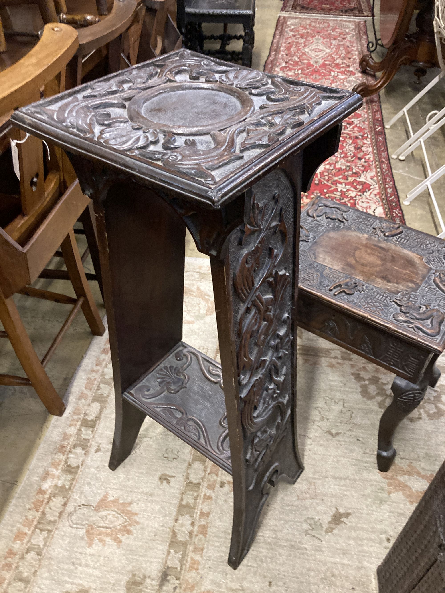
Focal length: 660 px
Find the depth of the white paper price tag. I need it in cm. 121.0 cm.
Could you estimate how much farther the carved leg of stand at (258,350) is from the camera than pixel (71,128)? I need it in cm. 21.5 cm.
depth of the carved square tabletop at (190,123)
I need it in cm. 93.8 cm.
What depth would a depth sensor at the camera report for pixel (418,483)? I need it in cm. 146.9 cm.
